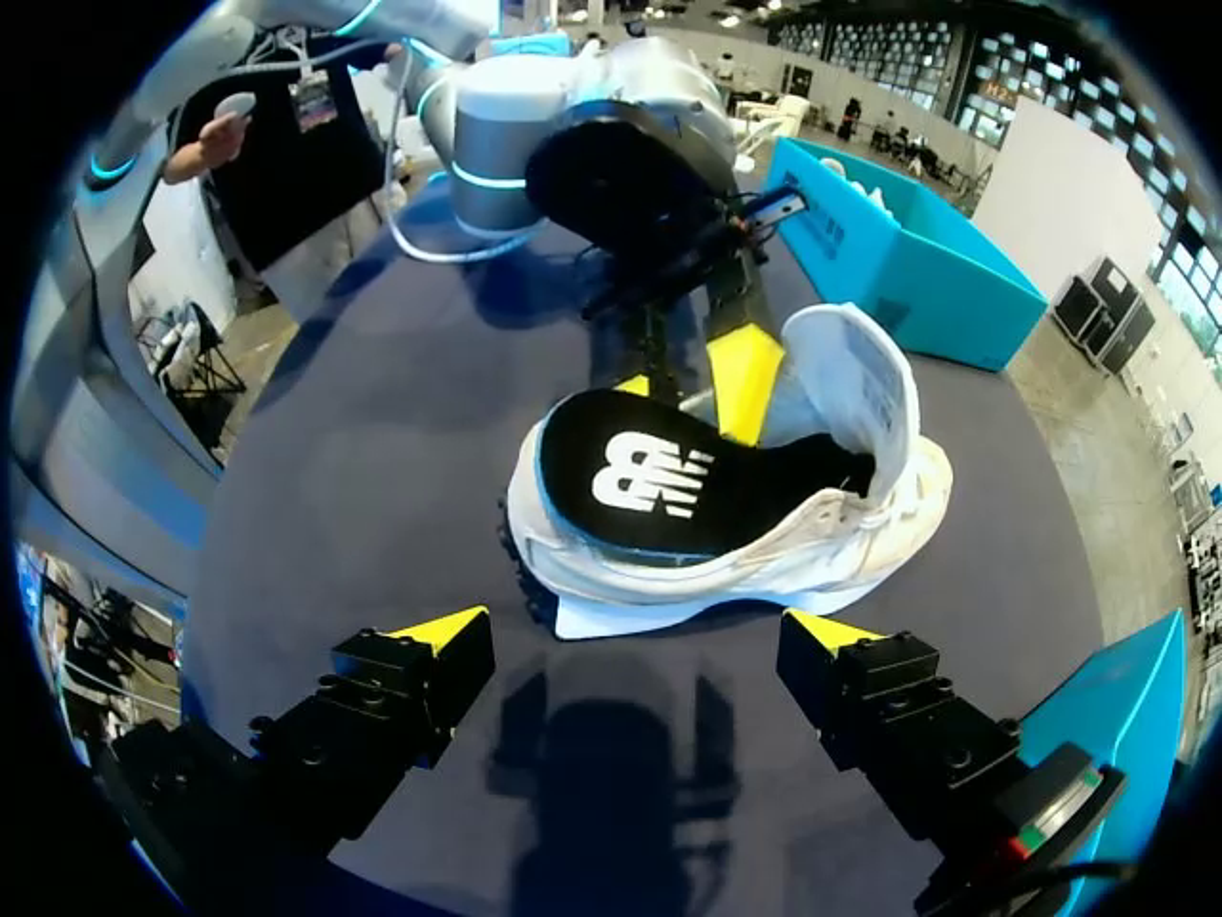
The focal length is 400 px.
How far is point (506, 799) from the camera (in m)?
0.157
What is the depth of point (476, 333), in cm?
33.8
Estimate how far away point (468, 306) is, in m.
0.360
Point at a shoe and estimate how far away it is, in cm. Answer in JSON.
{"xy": [652, 520], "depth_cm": 13.3}
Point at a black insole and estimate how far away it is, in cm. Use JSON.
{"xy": [684, 491], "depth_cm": 13.9}
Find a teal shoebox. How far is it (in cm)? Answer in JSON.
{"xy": [919, 268], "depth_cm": 28.0}
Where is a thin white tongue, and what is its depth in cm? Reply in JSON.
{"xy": [850, 367], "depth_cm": 13.5}
